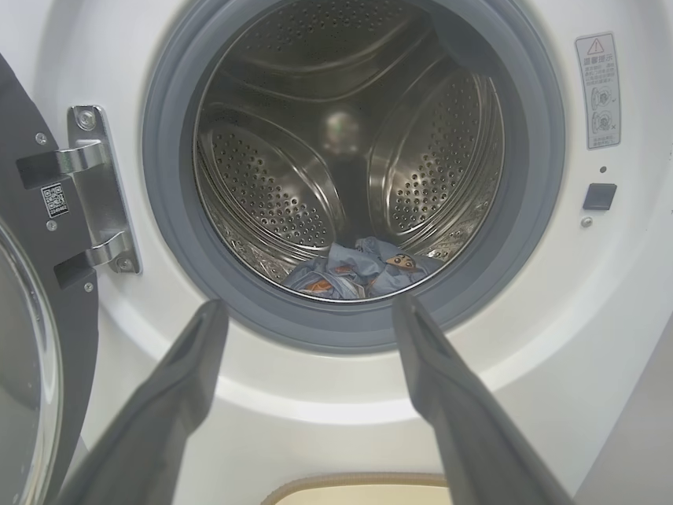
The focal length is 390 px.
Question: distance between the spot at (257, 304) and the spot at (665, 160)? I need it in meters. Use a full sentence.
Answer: The actual distance between the spot at (257, 304) and the spot at (665, 160) is close to 0.355 m.

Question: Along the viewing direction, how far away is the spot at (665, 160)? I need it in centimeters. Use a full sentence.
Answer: The distance between the lens and the spot at (665, 160) is 29.4 cm.

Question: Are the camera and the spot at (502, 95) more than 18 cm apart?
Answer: Yep

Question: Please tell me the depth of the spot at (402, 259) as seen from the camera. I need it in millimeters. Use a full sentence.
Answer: Along the camera's viewing axis, the spot at (402, 259) is 521 mm out.

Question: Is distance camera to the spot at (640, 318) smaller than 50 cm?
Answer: Yep

